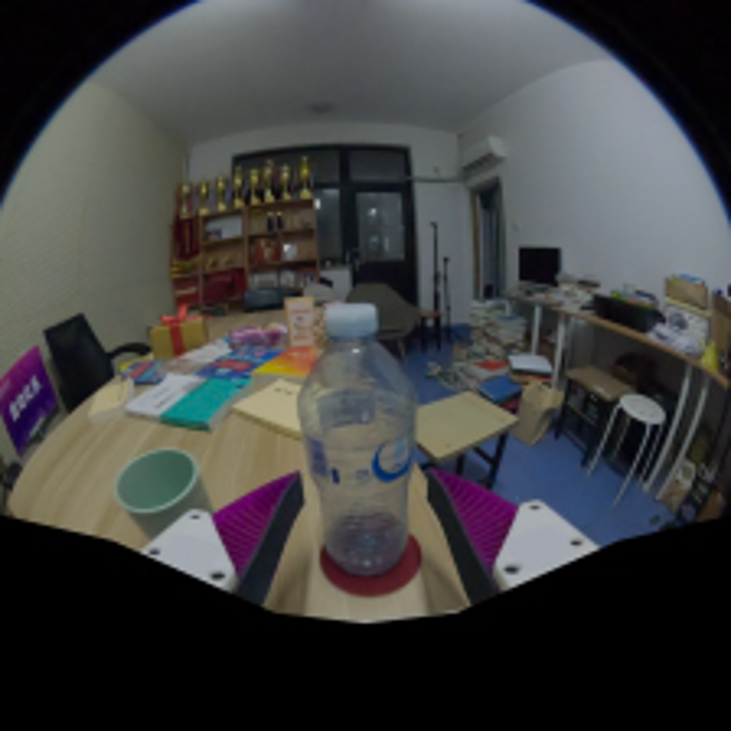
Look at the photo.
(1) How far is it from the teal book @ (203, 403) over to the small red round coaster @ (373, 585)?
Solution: approximately 0.45 m
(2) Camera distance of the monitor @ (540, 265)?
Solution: approximately 2.17 m
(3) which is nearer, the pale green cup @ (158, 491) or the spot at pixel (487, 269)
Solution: the pale green cup @ (158, 491)
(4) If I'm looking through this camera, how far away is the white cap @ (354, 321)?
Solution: approximately 0.14 m
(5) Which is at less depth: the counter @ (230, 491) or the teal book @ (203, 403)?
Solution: the counter
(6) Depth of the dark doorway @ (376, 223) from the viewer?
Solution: approximately 3.35 m
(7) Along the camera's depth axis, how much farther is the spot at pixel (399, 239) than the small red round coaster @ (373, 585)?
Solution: approximately 3.30 m
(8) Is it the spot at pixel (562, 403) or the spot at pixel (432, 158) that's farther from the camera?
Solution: the spot at pixel (432, 158)
